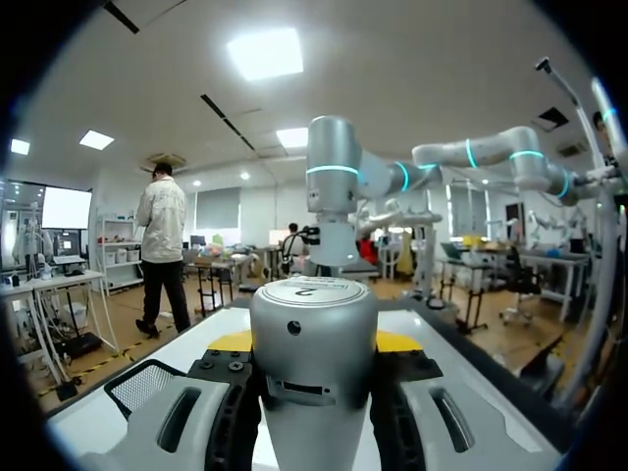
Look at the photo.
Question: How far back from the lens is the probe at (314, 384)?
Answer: 0.07 meters

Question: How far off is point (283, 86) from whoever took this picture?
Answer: 1.80 meters

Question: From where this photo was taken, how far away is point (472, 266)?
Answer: 1.63 meters

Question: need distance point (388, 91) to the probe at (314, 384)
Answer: 2.65 meters

